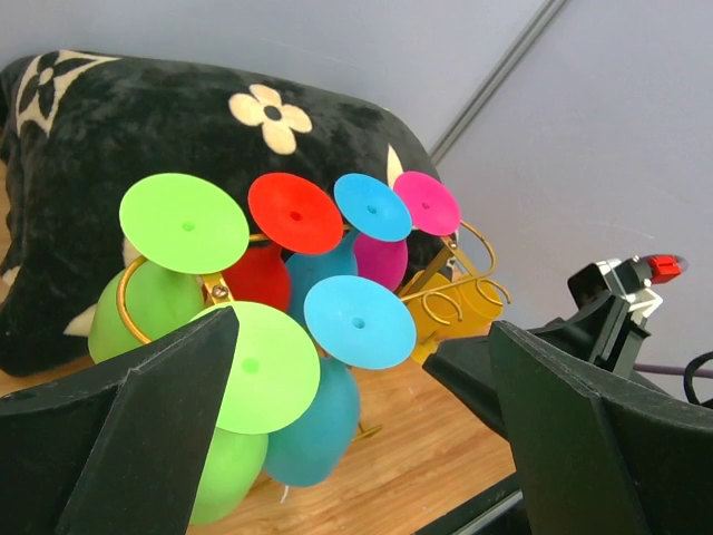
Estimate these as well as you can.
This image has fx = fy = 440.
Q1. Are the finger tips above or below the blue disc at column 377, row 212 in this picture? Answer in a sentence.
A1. In the picture, the finger tips are below the blue disc at column 377, row 212.

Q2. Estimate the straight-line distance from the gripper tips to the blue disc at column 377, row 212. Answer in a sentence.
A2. From the fingertips, the distance to the blue disc at column 377, row 212 comes to 232 mm.

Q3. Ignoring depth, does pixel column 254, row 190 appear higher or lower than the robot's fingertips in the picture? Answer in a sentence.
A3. In the picture, pixel column 254, row 190 appears higher than the robot's fingertips.

